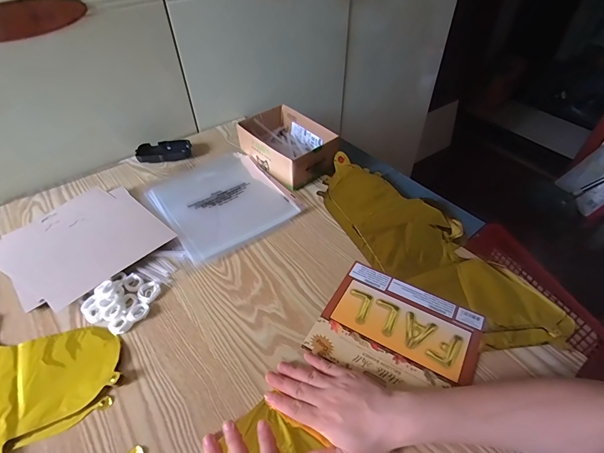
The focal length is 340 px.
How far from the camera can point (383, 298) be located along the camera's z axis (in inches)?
19.31

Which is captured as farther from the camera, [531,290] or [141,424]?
[531,290]

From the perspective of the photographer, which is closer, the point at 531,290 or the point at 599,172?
the point at 531,290

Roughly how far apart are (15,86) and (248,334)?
0.612 meters

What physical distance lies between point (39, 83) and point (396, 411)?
2.639ft

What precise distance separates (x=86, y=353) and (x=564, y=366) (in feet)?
1.967

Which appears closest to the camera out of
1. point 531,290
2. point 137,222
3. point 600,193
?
point 531,290

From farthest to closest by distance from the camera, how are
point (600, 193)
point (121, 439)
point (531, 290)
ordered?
point (600, 193) → point (531, 290) → point (121, 439)

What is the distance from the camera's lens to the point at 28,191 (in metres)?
0.676

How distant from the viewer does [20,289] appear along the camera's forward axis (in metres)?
0.496

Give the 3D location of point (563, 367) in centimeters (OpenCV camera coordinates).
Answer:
(32.3, 17.5, 42.3)

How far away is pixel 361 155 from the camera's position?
73.5 centimetres

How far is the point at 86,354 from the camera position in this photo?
0.433m

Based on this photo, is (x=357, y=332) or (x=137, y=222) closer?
(x=357, y=332)

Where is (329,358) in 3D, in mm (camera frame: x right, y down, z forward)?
(35, 166, 431)

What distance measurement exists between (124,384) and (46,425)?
0.083 meters

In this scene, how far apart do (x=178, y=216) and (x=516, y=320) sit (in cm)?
55.1

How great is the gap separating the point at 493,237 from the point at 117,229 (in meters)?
0.995

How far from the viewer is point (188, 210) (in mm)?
617

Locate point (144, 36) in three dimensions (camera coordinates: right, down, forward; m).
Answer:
(-0.332, -0.402, 0.721)

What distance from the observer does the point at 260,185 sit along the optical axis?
0.659 m

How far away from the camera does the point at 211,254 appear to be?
0.549 m

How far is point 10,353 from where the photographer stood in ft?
1.434
